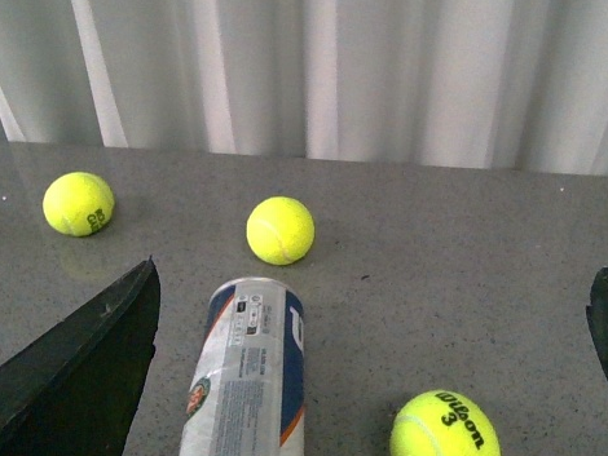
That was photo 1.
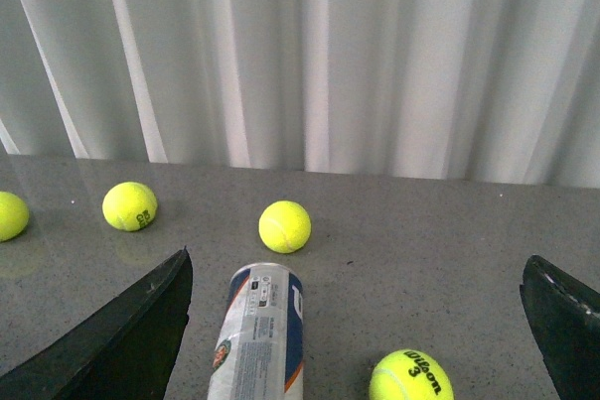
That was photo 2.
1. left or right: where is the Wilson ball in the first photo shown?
Right
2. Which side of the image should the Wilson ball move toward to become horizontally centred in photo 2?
Left
